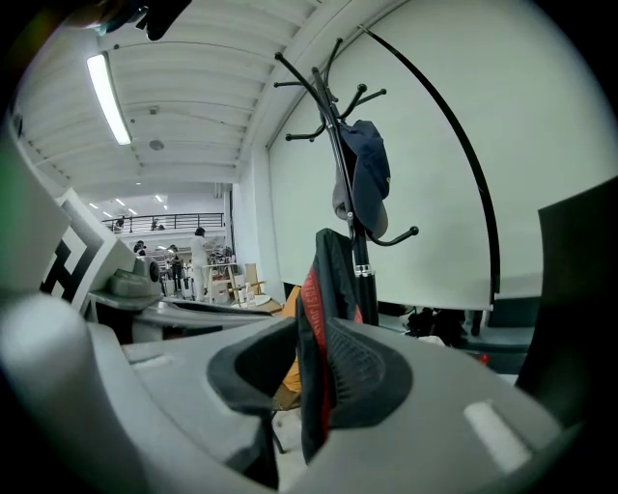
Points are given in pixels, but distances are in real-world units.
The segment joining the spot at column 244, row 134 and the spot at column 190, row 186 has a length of 4.9 metres.
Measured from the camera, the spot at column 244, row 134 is 1.8 metres away.
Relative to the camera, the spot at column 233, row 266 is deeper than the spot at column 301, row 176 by 1.6 metres.
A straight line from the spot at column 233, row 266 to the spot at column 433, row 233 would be 3.1 metres long.
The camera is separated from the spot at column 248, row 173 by 1.9 metres.
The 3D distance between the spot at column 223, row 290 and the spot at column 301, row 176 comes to 2.6 metres.
